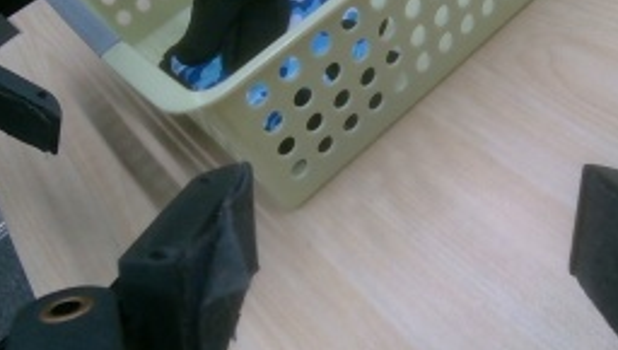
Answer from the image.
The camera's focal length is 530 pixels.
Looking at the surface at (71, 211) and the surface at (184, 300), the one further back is the surface at (71, 211).
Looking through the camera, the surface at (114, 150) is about 306mm away.
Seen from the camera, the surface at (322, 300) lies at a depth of 210mm.
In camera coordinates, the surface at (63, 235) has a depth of 281mm.
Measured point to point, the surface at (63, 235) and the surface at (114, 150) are 53mm apart.
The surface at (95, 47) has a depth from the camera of 213mm.
